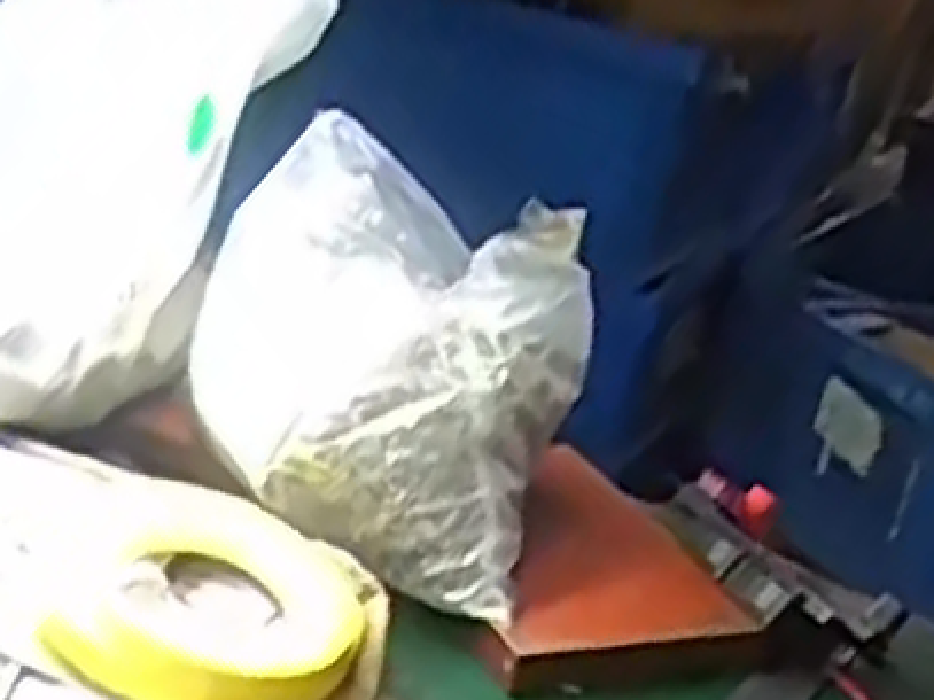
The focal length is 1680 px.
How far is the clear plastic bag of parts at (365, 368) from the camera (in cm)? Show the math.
Edges: (577, 207), (415, 601)
Physical size ≈ 17.9 cm
Size in the image = √((577 - 415)² + (601 - 207)²) = 426 px
Distance from the camera = focal length × physical size / size in the image = 1680 × 17.9 / 426 = 70.6 cm
